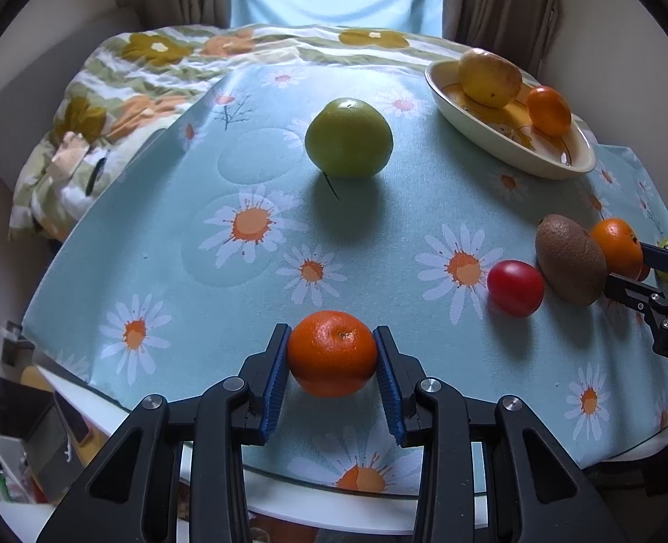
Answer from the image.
> Determine whether the small mandarin at [332, 353] is positioned at a distance of less than 15 cm from the camera. Write 1 for yes and 0 for no.
1
> Say the depth of point [155, 53]. Roughly is fine.
63 cm
> Where along the depth axis is point [154, 363], counting from the camera? Roughly is fine.
12 cm
> what depth is point [460, 91] at
Roughly is fine.
24 cm
